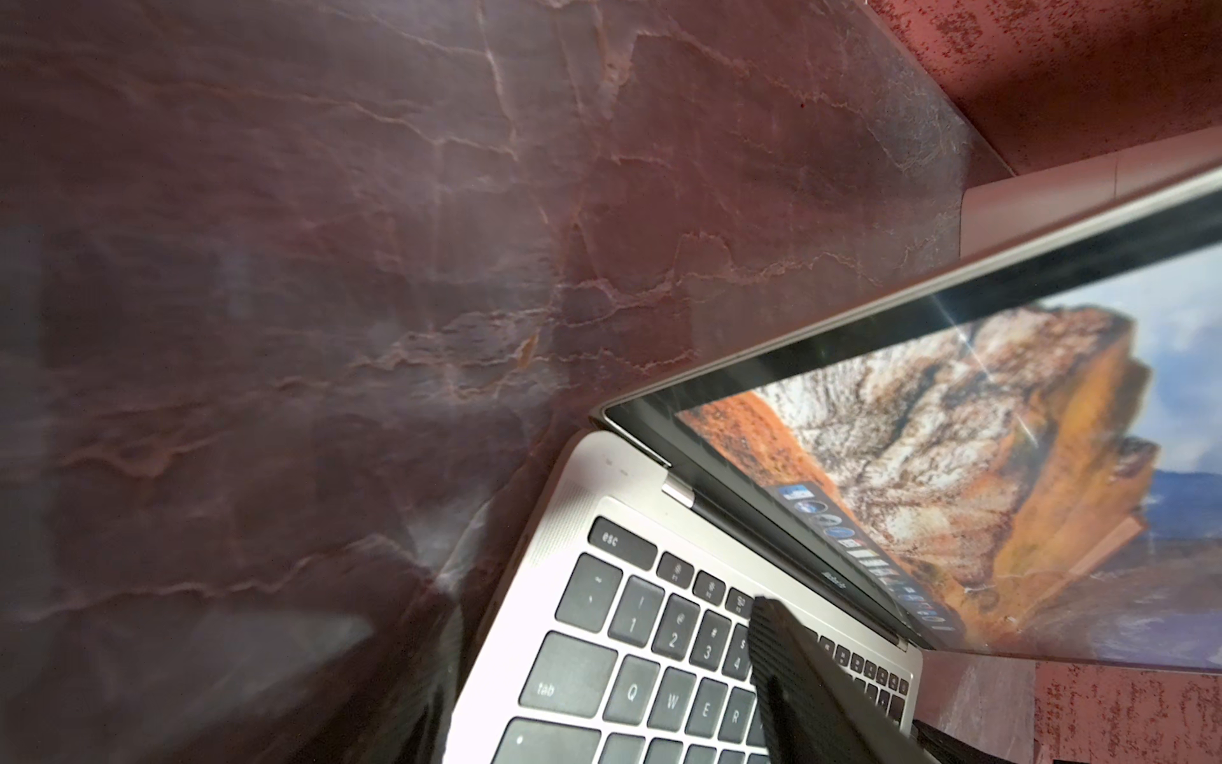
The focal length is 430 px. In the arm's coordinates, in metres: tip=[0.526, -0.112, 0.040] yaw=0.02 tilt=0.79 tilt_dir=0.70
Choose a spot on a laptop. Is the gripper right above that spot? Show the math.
Laptop: pixel (575, 502)
Spot straight below the gripper: (566, 592)
Offset right in the picture: about 0.003 m
Offset up in the picture: about 0.021 m
Picture right, in the arm's axes = (cos(yaw), sin(yaw)) = (cos(0.02), sin(0.02)) = (1.000, 0.020)
Picture up, in the arm's axes = (-sin(yaw), cos(yaw)) = (-0.020, 1.000)
Move = offset right * picture right + offset up * picture up = 0.003 * (1.000, 0.020) + 0.021 * (-0.020, 1.000) = (0.003, 0.021) m
New position = tip + move = (0.526, -0.112) + (0.003, 0.021) = (0.529, -0.091) m
Length of the move = sqrt(0.003^2 + 0.021^2) = 0.021 m
Lined up (within 0.02 m)? 0.021 >= 0.02, so no
